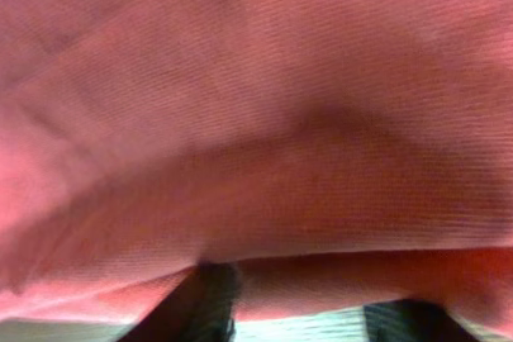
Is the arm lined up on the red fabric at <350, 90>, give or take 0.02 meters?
no
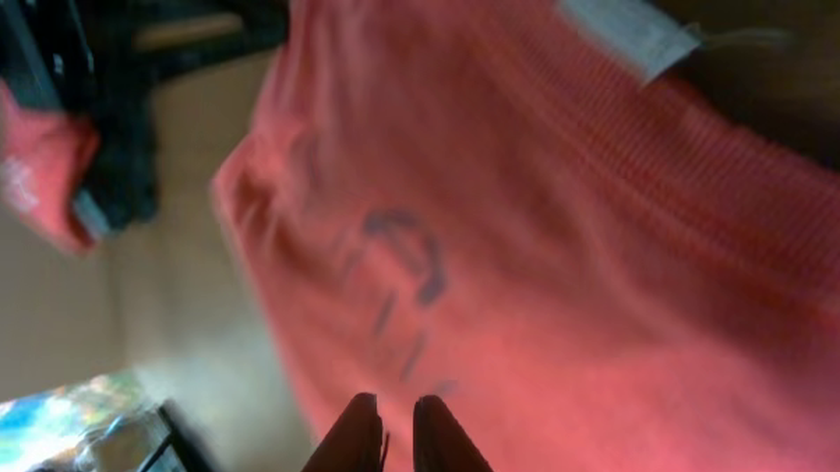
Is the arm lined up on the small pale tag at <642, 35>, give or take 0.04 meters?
no
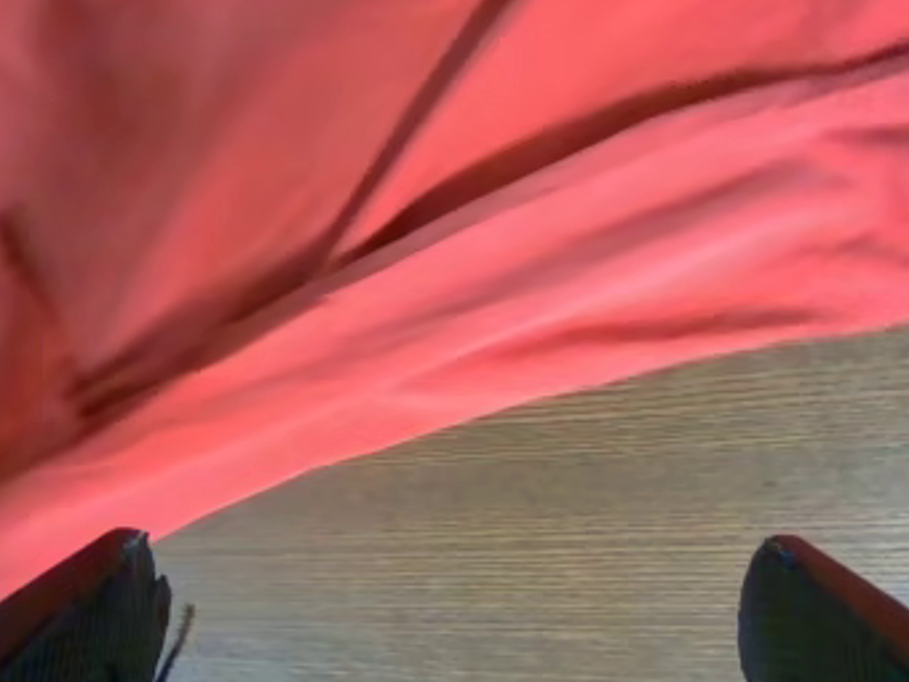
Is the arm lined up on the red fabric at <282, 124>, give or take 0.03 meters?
no
